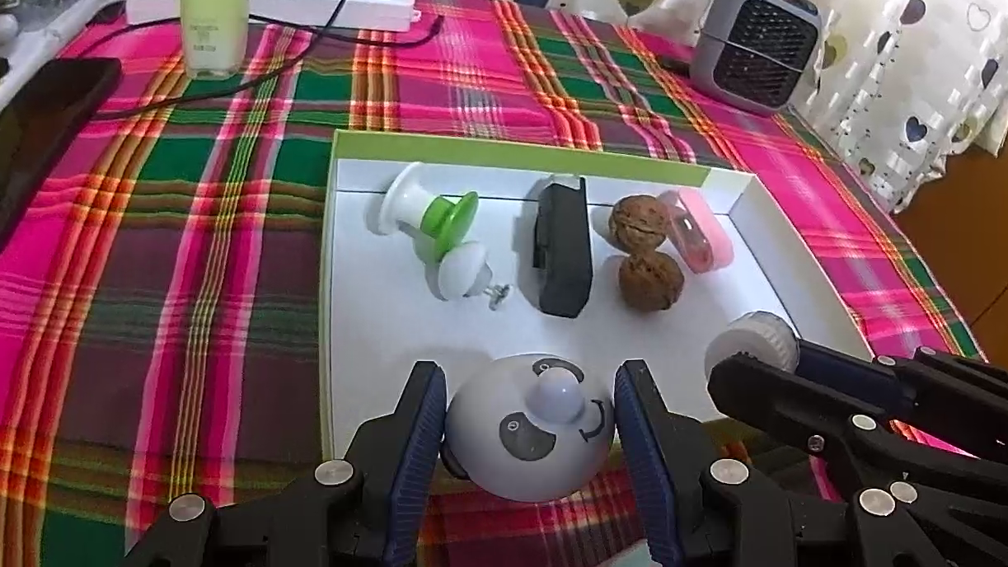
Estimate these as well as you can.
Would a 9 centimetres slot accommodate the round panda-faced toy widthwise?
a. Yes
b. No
a

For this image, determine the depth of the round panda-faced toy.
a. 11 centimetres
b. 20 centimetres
a

